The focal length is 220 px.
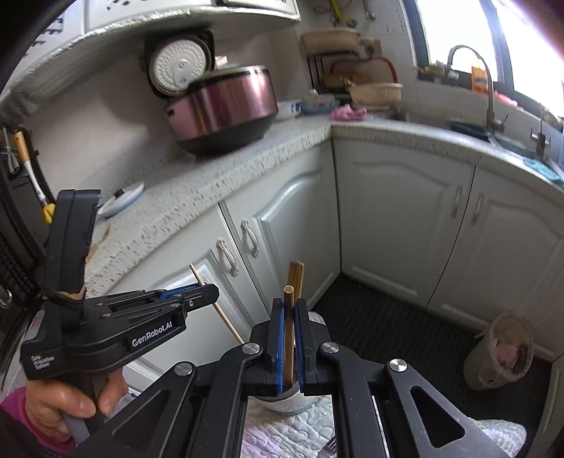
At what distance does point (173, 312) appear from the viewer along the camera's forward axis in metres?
0.122

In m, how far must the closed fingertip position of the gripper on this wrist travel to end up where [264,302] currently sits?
0.540

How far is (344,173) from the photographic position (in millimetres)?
691

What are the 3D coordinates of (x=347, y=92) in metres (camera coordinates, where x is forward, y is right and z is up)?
(0.776, 0.294, 0.727)

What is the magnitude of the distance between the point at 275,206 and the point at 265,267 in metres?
0.168

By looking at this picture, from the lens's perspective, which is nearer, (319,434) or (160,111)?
(319,434)

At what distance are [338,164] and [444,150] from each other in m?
0.363

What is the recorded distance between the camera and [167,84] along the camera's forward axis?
467mm

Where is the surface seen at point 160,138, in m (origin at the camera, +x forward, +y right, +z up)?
(0.622, -0.445, 0.403)

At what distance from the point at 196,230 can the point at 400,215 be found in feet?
2.017

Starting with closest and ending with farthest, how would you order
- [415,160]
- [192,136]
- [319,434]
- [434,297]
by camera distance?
[319,434] → [192,136] → [415,160] → [434,297]

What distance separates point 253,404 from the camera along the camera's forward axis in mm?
301

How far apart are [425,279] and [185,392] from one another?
89.0 cm

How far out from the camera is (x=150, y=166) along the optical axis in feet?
2.081

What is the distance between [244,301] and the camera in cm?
57.4

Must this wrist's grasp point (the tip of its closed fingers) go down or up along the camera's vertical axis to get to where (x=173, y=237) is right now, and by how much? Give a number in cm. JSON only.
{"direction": "up", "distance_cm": 5.8}

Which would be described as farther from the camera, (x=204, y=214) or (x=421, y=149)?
(x=421, y=149)

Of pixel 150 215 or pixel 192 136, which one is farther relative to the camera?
pixel 192 136

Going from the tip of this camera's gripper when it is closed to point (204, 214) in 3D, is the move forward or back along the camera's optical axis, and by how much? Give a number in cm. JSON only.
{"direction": "forward", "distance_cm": 26.5}

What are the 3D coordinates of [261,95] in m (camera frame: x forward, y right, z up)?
(0.414, -0.051, 0.362)

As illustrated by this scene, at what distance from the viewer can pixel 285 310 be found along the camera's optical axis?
11.8cm

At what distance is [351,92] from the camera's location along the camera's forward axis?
681mm

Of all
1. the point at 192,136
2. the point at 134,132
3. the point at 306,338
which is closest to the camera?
the point at 306,338

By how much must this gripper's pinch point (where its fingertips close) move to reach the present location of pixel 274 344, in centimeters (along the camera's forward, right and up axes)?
(-4.6, -0.5, -0.2)

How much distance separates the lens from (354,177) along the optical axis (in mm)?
679

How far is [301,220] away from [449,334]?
0.831 meters

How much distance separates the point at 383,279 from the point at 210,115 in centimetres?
89.3
